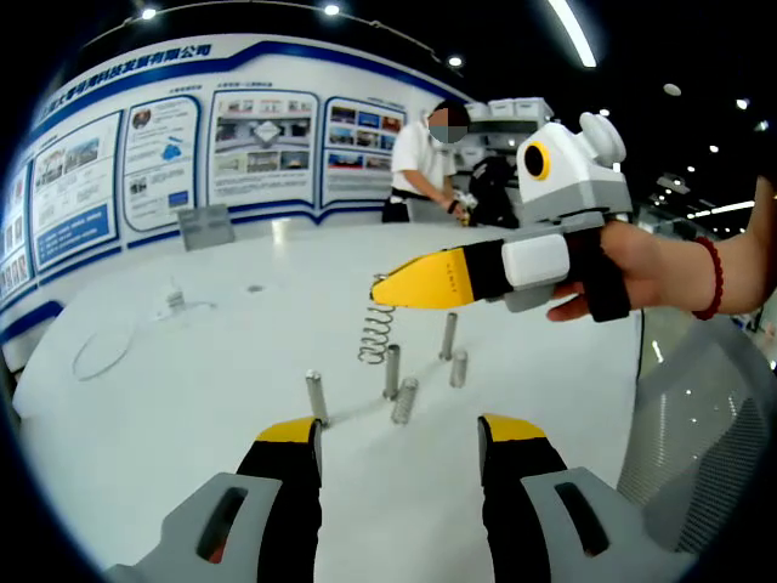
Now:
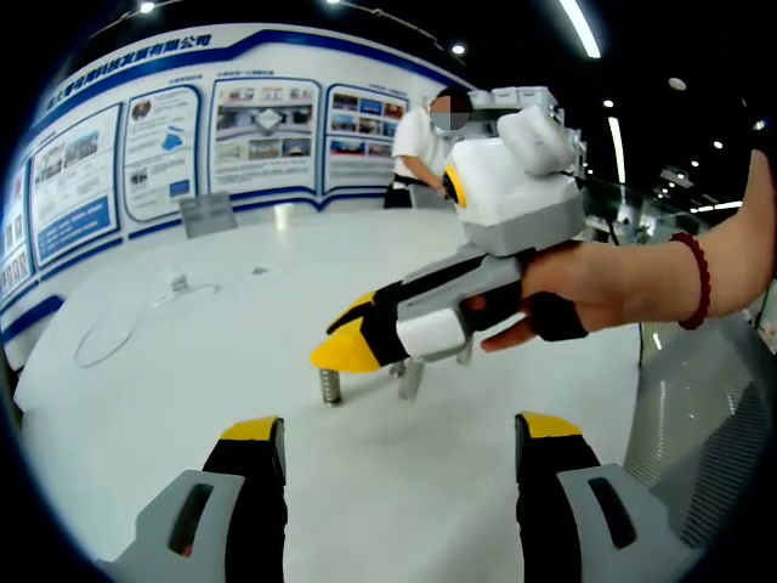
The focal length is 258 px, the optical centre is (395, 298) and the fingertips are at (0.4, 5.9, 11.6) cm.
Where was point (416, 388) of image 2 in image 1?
[407, 411]
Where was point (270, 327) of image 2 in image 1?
[266, 346]
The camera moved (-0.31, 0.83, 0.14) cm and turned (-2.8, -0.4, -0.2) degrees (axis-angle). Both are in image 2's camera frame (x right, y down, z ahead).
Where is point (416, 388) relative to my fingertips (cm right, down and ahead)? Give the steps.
Match in image 1: (407, 411)
Lens distortion: small
Without the rotation = (407, 411) rotated by (2.8, 0.4, 0.2) degrees = (408, 396)
Parallax in x = 408 - 416 = -8 px, too small to triangulate
Depth ~ 22.0 cm
Right of the camera ~ 1.9 cm
Down from the camera ~ 8.1 cm
From the fingertips = (right, down, depth) - fingertips = (1.9, 8.1, 22.0) - (0.4, 5.9, 11.6) = (1.5, 2.2, 10.4) cm
Between the fingers? no
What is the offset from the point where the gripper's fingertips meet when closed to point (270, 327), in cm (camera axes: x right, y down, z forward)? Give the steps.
Match in image 1: (266, 346)
Lens distortion: small
Without the rotation = (266, 346) rotated by (2.8, 0.4, 0.2) degrees = (269, 332)
Parallax in y = 332 - 327 = 5 px, too small to triangulate
Depth ~ 29.7 cm
Right of the camera ~ -15.8 cm
Down from the camera ~ 3.7 cm
From the fingertips = (right, down, depth) - fingertips = (-15.8, 3.7, 29.7) - (0.4, 5.9, 11.6) = (-16.2, -2.2, 18.1) cm
Between the fingers? no
